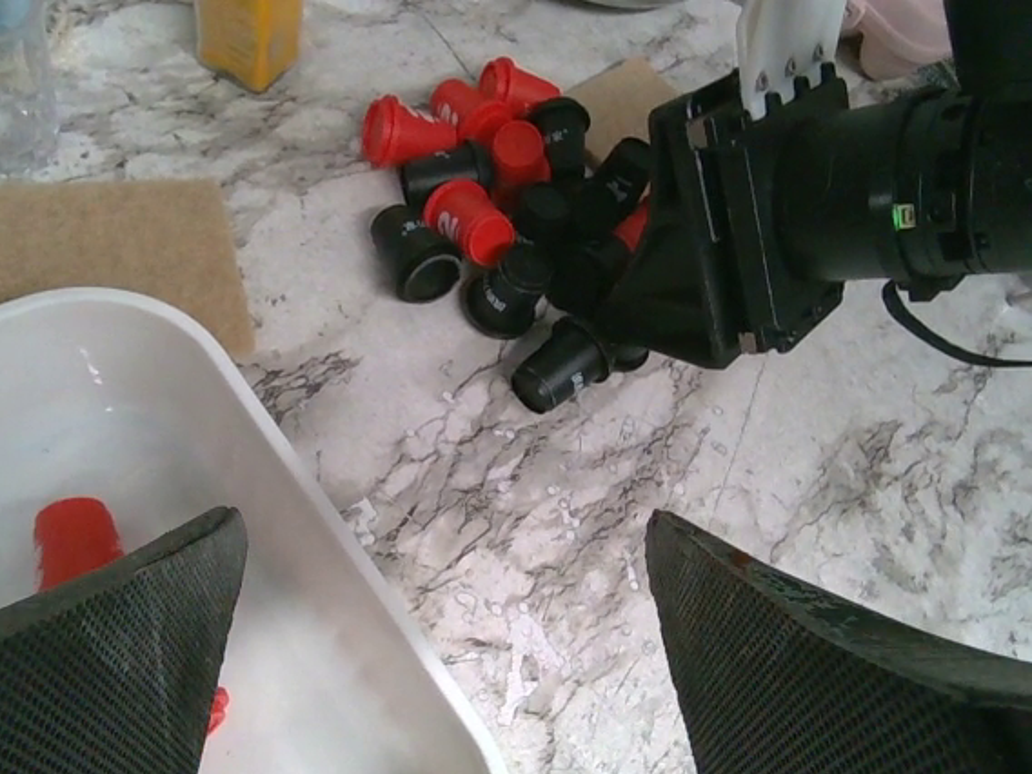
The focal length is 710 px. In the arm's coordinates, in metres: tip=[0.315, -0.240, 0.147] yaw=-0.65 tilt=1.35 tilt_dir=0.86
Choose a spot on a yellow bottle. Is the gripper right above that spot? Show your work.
Yellow bottle: at (246, 37)
Where the gripper would land: (357, 621)
Offset right in the image ≈ -0.071 m
Offset up in the image ≈ 0.287 m
Image right, in the arm's axes = (cos(yaw), sin(yaw)) = (cos(-0.65), sin(-0.65)) = (0.796, -0.605)
Image up, in the arm's axes = (-sin(yaw), cos(yaw)) = (0.605, 0.796)
Move = offset right × image right + offset up × image up = -0.071 × (0.796, -0.605) + 0.287 × (0.605, 0.796) = (0.117, 0.271) m
Goal = tip + move = (0.315, -0.240) + (0.117, 0.271) = (0.432, 0.031) m
Length of the move = √(0.117² + 0.271²) = 0.295 m
Lined up (within 0.02 m)? 0.295 ≥ 0.02, so no
